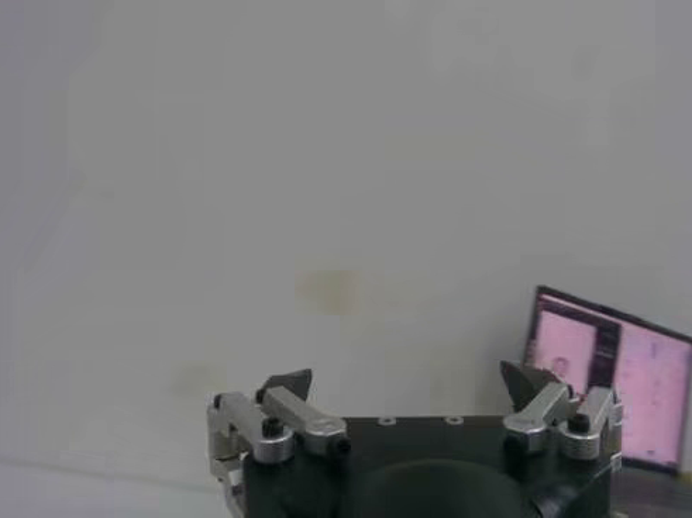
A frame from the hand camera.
**What depth does the camera see the laptop screen near (x=651, y=393) at? Reply in plain English.**
The scene depth at the laptop screen near (x=651, y=393) is 744 mm.

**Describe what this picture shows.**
A black and silver two-fingered gripper is at the bottom of the view, in front of a plain pale surface with a few faint stains, with a lit pinkish screen at the lower right.

**How far is pixel (x=430, y=187) from me, looking through this camera? Reply in plain English.**
The range from the camera to pixel (x=430, y=187) is 772 mm.

**What is the distance between the camera and pixel (x=126, y=193)? Reply in plain English.**
From where the picture was taken, pixel (x=126, y=193) is about 687 mm away.

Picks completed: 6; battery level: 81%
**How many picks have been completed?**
6 picks have been completed.

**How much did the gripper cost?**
Can't tell from the photo.

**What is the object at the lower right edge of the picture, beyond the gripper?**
It is a screen, which looks like a laptop's, showing a mostly pink display.

